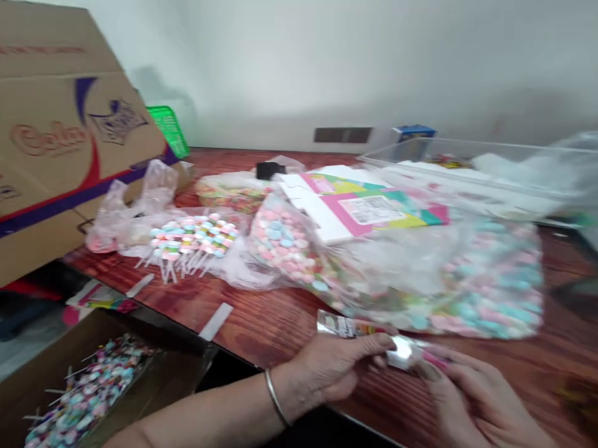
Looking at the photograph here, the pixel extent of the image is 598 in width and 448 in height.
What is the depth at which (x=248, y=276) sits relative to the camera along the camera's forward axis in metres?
0.41

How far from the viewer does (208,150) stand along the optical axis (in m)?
1.16

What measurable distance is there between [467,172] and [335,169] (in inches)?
12.96

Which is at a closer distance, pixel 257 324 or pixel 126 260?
pixel 257 324

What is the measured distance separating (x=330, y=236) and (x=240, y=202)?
32.7 centimetres

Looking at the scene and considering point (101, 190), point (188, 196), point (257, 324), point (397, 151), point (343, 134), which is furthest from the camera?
point (343, 134)

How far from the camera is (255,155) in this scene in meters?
1.17

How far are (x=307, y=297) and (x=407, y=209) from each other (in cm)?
33.0

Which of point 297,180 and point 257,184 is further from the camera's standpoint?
point 257,184

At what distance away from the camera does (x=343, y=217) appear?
0.44 m

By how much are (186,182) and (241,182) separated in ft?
0.98

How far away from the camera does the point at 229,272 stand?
0.40 m

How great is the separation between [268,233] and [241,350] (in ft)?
0.92

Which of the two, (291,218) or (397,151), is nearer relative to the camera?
(291,218)

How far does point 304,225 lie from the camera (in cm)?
41.4

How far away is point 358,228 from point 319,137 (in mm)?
890

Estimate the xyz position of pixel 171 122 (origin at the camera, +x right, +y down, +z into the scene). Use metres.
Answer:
(-0.654, -0.714, 0.884)

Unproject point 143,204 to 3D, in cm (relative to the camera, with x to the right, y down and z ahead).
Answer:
(-44.0, -7.5, 46.7)

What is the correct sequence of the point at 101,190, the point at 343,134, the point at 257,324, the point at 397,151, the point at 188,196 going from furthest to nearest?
the point at 343,134, the point at 397,151, the point at 188,196, the point at 101,190, the point at 257,324

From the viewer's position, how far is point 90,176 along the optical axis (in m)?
0.39

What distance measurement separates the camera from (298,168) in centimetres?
75.4

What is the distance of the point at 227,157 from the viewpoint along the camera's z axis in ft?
3.67

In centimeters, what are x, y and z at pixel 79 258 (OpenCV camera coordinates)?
(-61.3, 13.2, 41.2)
